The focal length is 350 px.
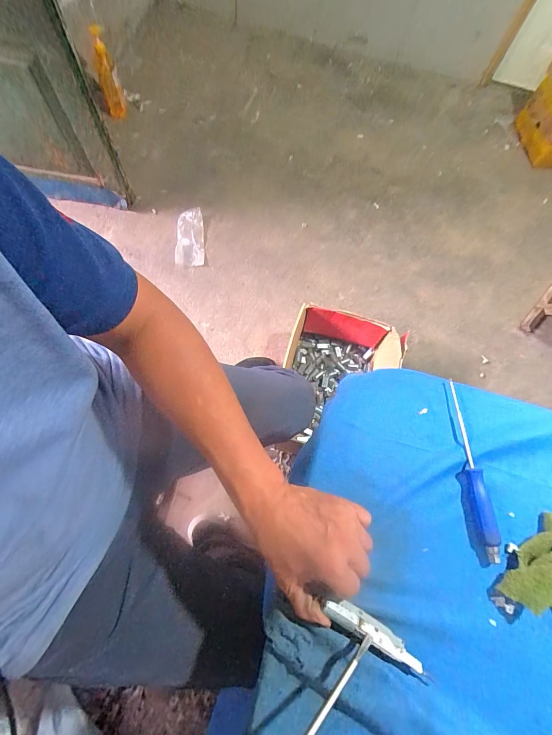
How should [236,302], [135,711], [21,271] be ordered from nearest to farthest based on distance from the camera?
[21,271] → [135,711] → [236,302]

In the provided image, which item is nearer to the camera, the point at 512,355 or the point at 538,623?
the point at 538,623

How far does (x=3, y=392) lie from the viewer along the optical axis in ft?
0.919

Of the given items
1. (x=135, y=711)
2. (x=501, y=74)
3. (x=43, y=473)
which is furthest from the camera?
(x=501, y=74)

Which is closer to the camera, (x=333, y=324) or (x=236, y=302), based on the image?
(x=333, y=324)

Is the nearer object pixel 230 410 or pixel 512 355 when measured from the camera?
pixel 230 410

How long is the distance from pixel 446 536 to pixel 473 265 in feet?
3.957

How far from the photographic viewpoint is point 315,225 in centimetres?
130.9

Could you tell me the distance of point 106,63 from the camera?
1.254 metres

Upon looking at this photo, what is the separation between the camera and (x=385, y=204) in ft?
4.576

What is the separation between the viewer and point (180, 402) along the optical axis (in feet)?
1.117

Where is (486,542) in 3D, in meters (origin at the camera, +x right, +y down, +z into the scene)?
(0.217, 0.180, 0.361)

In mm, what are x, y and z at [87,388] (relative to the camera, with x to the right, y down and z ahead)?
(-191, 21, 360)

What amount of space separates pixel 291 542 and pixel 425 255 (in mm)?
1265

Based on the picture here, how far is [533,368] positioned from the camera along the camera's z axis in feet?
3.875

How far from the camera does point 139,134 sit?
138.8cm

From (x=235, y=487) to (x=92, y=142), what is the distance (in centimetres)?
108.6

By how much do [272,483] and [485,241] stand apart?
1392 millimetres

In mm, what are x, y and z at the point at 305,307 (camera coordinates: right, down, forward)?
(85, -169, 987)

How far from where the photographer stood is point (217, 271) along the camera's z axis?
48.06 inches

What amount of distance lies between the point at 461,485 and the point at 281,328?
2.702 feet

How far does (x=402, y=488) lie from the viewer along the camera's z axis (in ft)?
1.256

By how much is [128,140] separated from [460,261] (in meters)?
1.363
